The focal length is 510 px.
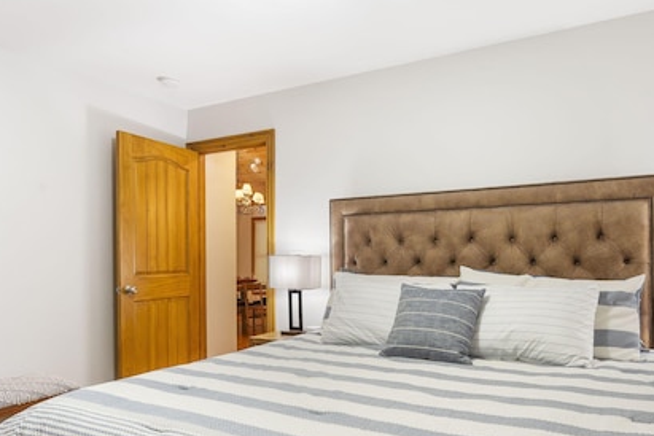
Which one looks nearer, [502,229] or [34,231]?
[502,229]

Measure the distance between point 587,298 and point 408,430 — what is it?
126 centimetres

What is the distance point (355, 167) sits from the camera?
346cm

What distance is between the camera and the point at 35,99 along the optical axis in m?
3.36

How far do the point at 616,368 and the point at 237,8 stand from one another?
2.38 meters

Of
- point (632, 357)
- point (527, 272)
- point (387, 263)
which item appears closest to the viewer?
point (632, 357)

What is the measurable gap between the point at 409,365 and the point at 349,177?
5.71 ft

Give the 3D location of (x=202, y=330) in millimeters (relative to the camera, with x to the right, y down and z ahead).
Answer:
(-1010, 931, 4178)

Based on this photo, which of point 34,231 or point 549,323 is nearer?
point 549,323

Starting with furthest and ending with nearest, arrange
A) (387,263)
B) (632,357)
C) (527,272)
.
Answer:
(387,263) → (527,272) → (632,357)

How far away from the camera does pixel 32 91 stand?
11.0ft

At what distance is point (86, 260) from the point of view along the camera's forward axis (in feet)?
11.7

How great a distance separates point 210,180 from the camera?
461cm

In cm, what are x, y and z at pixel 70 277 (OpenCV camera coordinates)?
(-169, 41, 346)

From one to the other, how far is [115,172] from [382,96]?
1.96 metres

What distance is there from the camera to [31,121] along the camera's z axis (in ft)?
10.9

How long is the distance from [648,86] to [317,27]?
174 centimetres

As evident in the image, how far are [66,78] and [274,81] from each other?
4.45 ft

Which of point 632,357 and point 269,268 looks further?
point 269,268

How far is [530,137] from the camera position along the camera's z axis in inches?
112

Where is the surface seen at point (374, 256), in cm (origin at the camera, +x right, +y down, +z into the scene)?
(31, 25, 321)

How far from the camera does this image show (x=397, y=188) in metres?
3.27

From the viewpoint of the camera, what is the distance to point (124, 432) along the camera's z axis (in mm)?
1256
